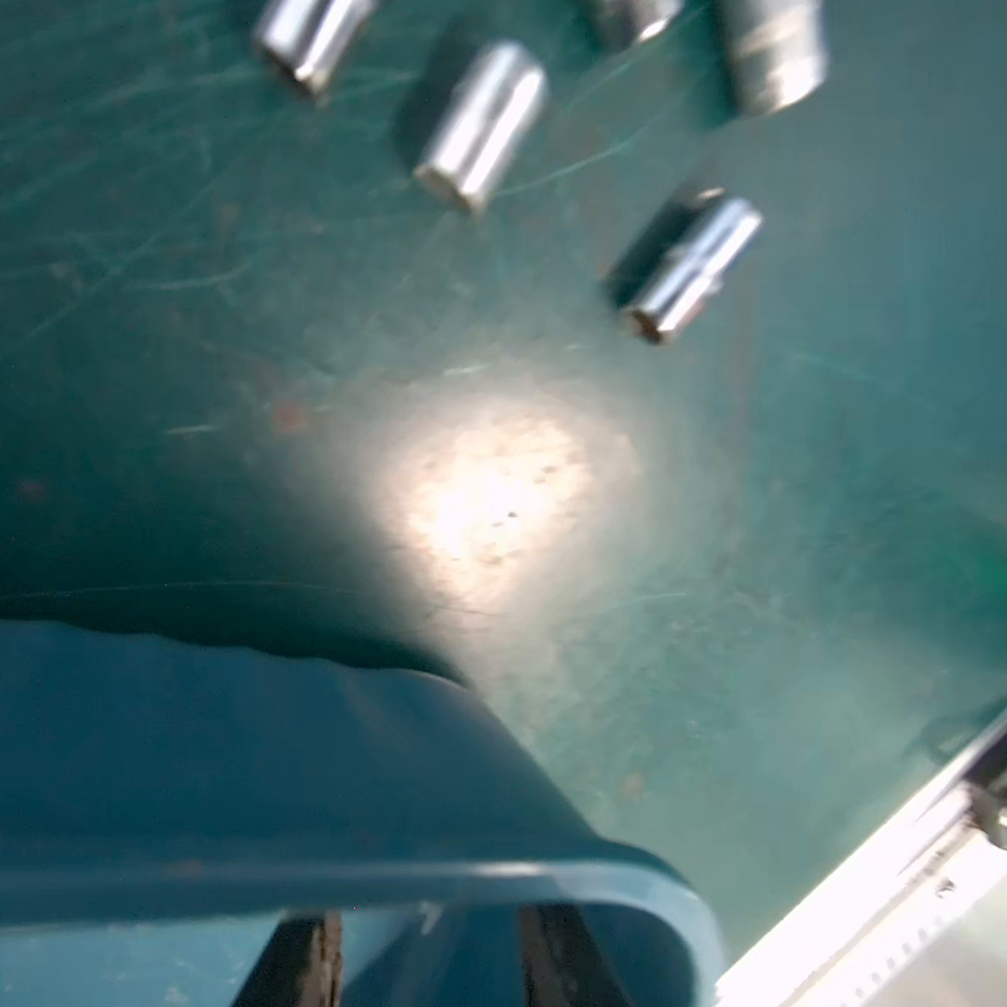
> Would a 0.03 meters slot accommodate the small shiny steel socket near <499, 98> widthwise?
Yes.
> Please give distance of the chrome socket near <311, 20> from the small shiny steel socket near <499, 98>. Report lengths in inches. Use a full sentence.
From the chrome socket near <311, 20> to the small shiny steel socket near <499, 98> it is 1.2 inches.
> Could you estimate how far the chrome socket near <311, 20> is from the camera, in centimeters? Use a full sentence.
The range from the camera to the chrome socket near <311, 20> is 8.3 centimeters.
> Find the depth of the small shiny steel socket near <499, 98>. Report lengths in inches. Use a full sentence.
The small shiny steel socket near <499, 98> lies at roughly 3.7 inches from the camera.
